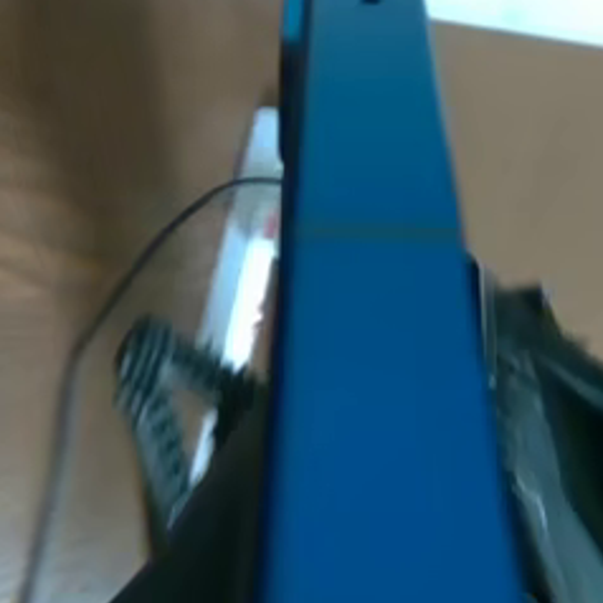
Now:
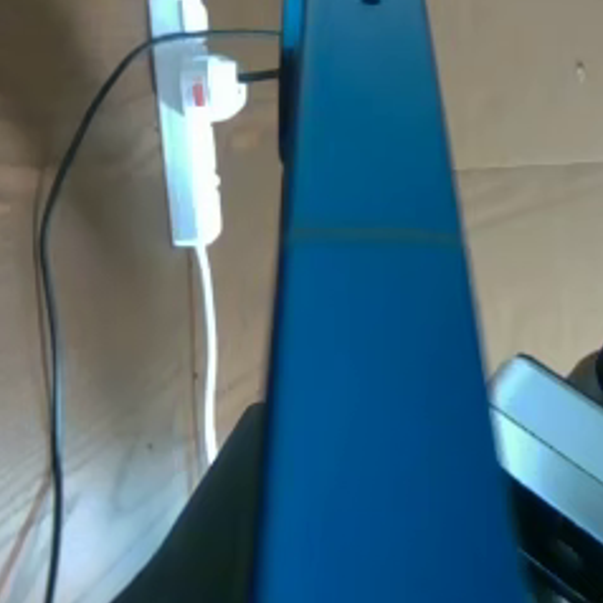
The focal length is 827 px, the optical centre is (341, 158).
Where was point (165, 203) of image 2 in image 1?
[198, 326]
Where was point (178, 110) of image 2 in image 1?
[244, 238]
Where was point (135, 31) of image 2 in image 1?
[231, 144]
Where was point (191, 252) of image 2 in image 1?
hidden
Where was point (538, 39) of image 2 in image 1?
out of view
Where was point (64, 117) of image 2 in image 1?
[131, 213]
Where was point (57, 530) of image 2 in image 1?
out of view
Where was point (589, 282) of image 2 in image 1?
out of view
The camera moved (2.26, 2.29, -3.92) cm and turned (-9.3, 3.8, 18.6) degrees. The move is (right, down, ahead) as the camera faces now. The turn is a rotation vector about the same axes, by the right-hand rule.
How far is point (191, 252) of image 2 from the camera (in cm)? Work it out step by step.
Same point in image 1: hidden, so can't triangulate
Depth ≈ 69.0 cm
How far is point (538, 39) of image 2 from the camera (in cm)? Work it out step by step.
Same point in image 1: out of view, so can't triangulate
Depth ≈ 99.0 cm
